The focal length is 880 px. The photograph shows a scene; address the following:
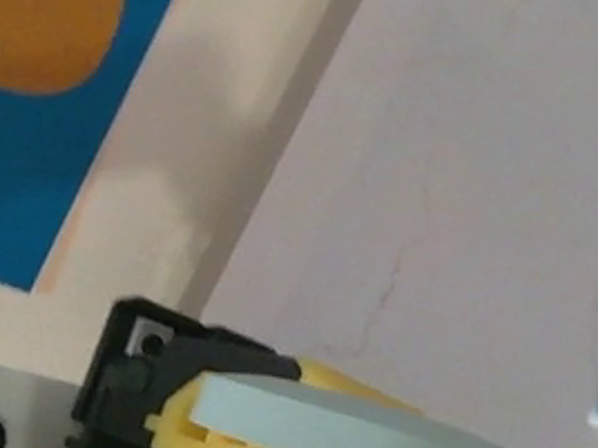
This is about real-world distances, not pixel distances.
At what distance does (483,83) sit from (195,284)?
0.346 meters

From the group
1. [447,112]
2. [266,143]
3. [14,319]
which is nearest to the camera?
[447,112]

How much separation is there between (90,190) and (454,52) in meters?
0.322

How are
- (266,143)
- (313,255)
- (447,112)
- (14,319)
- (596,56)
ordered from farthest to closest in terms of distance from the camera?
(266,143), (14,319), (313,255), (447,112), (596,56)

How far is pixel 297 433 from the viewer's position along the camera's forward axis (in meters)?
0.115

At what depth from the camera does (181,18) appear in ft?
2.477

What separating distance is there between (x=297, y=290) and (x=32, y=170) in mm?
237

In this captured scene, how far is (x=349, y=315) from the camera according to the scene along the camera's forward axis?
0.636 metres

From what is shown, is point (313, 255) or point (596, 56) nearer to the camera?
point (596, 56)

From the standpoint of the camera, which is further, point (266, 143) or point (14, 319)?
point (266, 143)

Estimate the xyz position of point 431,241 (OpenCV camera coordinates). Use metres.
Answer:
(0.092, 0.013, 0.601)

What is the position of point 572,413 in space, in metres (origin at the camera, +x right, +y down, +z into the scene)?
(0.152, 0.105, 0.471)

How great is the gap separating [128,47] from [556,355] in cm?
43.6

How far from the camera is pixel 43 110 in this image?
0.713 meters

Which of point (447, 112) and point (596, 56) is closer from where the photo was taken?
point (596, 56)

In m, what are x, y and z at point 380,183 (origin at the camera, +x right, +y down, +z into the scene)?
(0.062, -0.029, 0.664)

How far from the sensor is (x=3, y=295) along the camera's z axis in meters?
0.737

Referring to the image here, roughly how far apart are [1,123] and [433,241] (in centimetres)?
35.1

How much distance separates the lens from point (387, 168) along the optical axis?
664 millimetres

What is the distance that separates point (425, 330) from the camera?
575mm

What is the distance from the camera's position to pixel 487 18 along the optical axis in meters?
0.643

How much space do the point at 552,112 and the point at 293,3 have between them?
322mm

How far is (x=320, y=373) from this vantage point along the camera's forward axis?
6.67 inches
